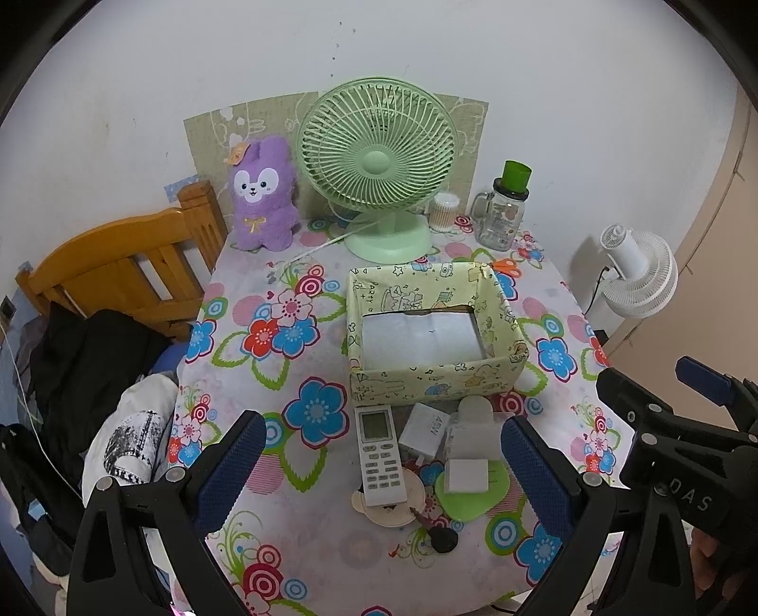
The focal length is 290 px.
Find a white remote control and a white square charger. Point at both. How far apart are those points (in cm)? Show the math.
White remote control: pixel (380, 455), depth ≈ 29.6 cm
White square charger: pixel (425, 429), depth ≈ 31.8 cm
Offset in the image plane ≈ 5.6 cm
Depth offset = 31.8 − 29.6 = 2.2 cm
Distance = √(offset in the image plane² + depth offset²) = √(5.6² + 2.2²) = 6.0 cm
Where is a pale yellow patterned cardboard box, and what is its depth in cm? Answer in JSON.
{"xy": [434, 379], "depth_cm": 29.5}
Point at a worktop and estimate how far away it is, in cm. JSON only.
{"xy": [272, 505], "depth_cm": 27.6}
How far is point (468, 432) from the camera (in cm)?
29.2
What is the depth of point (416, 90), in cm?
25.1
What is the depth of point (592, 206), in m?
0.624
